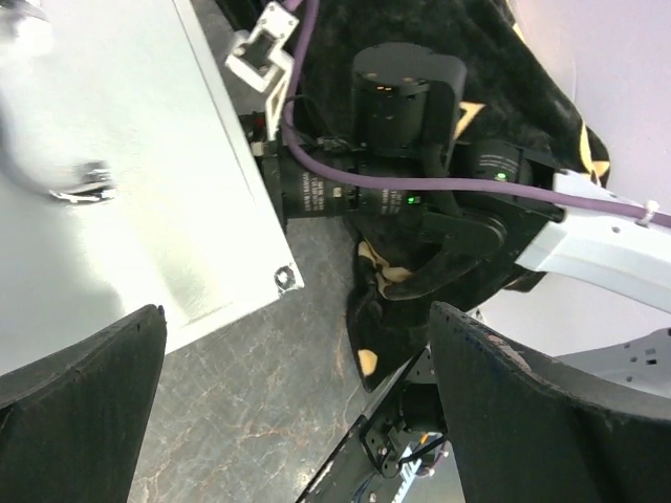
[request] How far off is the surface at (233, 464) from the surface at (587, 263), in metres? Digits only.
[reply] 0.348
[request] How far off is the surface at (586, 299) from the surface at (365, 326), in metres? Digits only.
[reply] 0.412
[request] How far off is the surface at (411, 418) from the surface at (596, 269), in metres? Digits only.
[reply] 0.357
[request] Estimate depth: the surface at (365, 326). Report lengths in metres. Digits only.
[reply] 0.597
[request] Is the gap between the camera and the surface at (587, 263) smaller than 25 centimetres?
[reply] No.
